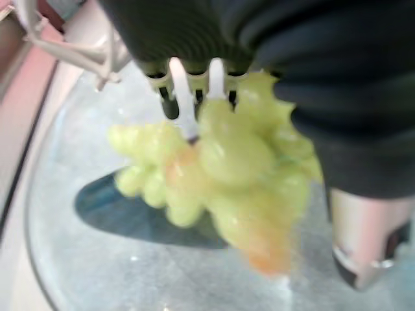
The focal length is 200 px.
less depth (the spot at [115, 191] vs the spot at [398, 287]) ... spot at [398, 287]
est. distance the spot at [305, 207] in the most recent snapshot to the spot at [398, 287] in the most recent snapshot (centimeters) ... 7.3
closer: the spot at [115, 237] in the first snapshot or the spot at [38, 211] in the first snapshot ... spot at [115, 237] in the first snapshot
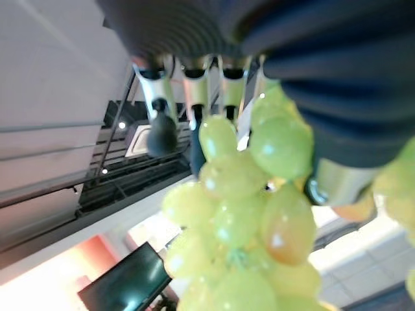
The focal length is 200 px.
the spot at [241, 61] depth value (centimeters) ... 10.4
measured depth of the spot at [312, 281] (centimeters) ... 9.3
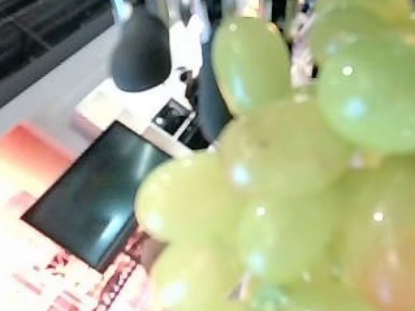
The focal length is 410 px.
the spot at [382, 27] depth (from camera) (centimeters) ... 8.2
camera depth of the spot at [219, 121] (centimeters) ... 13.6
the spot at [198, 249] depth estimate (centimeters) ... 10.8
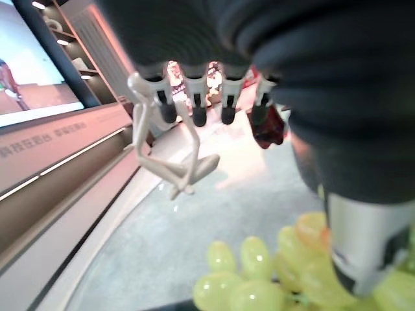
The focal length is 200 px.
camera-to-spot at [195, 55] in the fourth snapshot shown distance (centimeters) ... 8.2
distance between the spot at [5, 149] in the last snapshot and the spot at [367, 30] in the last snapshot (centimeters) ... 166.5
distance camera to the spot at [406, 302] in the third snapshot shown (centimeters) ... 8.7
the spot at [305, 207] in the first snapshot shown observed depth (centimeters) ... 11.6
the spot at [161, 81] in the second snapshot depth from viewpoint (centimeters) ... 10.8
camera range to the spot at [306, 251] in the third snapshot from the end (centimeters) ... 8.6
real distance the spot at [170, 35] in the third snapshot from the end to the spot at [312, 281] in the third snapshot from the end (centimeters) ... 11.8
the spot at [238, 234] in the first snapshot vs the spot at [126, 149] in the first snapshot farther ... spot at [126, 149] in the first snapshot
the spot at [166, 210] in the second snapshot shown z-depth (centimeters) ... 11.0
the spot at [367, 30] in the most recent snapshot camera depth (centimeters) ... 4.0
